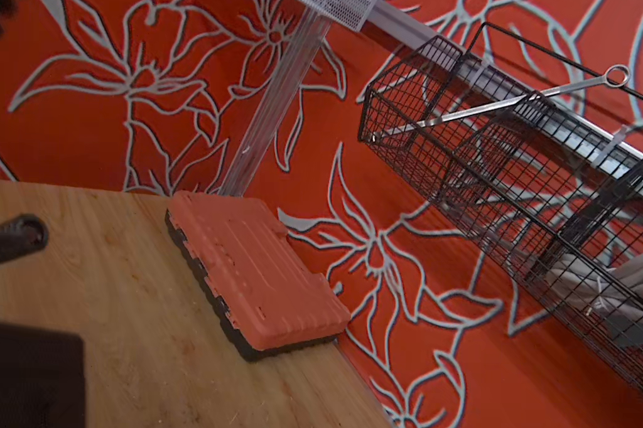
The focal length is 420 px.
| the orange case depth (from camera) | 54.8 cm |
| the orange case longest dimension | 26.8 cm |
